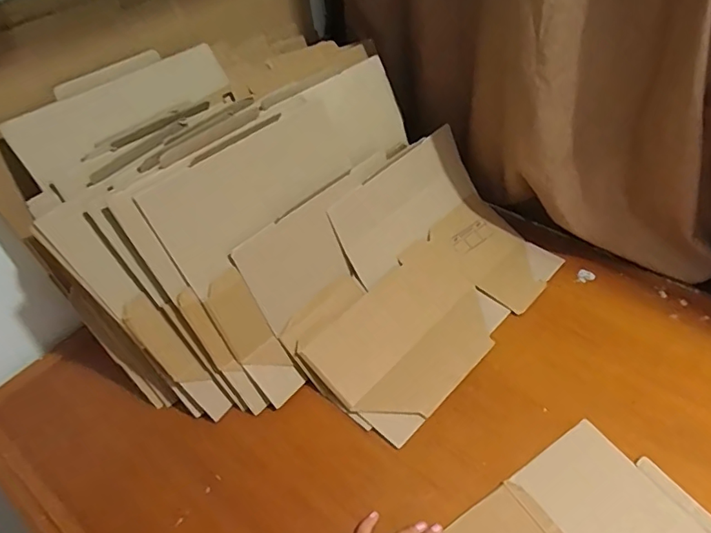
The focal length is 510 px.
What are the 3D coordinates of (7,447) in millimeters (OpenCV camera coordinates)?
(-423, 221, 639)

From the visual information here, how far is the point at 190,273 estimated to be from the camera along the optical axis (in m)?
0.58

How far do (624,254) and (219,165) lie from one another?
597mm

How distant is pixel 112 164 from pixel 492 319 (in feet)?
1.69

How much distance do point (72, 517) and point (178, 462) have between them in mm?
120

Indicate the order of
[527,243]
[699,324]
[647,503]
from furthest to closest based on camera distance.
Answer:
[527,243], [699,324], [647,503]

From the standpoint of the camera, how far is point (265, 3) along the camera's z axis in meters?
0.74

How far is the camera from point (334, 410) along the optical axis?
2.131ft

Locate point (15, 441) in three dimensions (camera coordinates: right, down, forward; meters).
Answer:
(-0.415, 0.214, 0.641)

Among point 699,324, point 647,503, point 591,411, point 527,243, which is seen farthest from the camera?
point 527,243

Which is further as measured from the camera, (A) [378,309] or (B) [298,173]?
(A) [378,309]

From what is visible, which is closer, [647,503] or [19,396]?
[647,503]

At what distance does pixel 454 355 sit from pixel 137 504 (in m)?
0.42

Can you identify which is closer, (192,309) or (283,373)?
(192,309)

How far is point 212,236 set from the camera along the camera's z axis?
1.912 ft

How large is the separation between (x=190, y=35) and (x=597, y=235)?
2.101ft

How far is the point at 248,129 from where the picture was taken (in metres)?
0.60

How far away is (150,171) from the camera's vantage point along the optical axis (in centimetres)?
55.5

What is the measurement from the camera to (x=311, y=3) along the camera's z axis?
32.56 inches

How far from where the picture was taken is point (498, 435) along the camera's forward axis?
61.5cm

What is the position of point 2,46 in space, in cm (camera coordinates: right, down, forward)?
(-34.7, -21.7, 51.8)

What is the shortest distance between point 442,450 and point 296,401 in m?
0.19

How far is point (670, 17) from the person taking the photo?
512 mm
